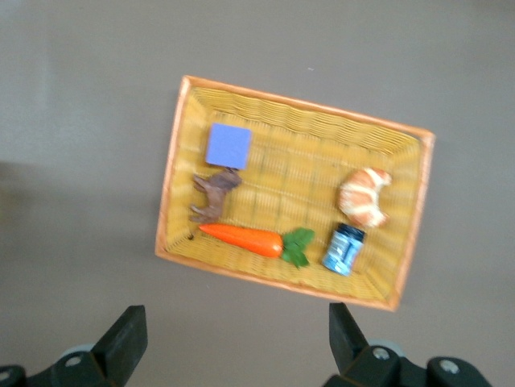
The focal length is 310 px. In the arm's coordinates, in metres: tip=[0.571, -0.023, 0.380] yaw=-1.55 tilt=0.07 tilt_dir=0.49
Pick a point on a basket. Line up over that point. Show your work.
Basket: pixel (308, 145)
Going straight down, the gripper lands at: (258, 217)
Gap right in the picture ≈ 0.087 m
Gap up in the picture ≈ 0.122 m
Picture right, in the arm's axes = (cos(yaw), sin(yaw)) = (cos(-1.55), sin(-1.55)) = (0.021, -1.000)
Picture up, in the arm's axes = (-sin(yaw), cos(yaw)) = (1.000, 0.021)
Move = gap right · picture right + gap up · picture up = 0.087 · (0.021, -1.000) + 0.122 · (1.000, 0.021) = (0.124, -0.084) m
New position = tip + move = (0.571, -0.023) + (0.124, -0.084) = (0.695, -0.107) m
Length of the move = √(0.124² + (-0.084)²) = 0.150 m
Lined up already (within 0.02 m)? 0.150 ≥ 0.02, so no
